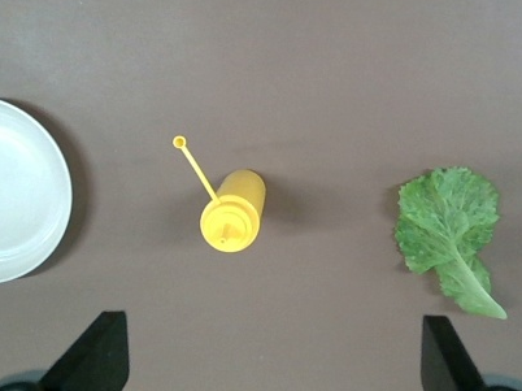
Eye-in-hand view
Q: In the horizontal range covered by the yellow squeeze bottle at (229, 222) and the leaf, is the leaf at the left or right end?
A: right
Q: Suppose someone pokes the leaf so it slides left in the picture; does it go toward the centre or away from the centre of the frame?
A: toward the centre
